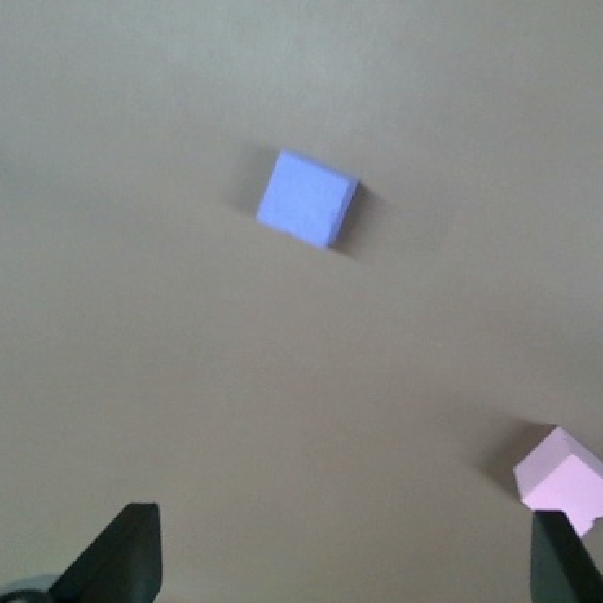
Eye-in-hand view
From the camera's angle, does the pale pink block near (561,476) head right if it's pushed away from the light blue block near (307,198)?
(A) no
(B) yes
-> (B)
In the camera image, the light blue block near (307,198) is absent from which side of the pale pink block near (561,476): left or right?
(A) left
(B) right
-> (B)
With scissors working up from the picture's bottom, which of the light blue block near (307,198) or the pale pink block near (561,476) do they reach first?
(A) the light blue block
(B) the pale pink block
-> (B)
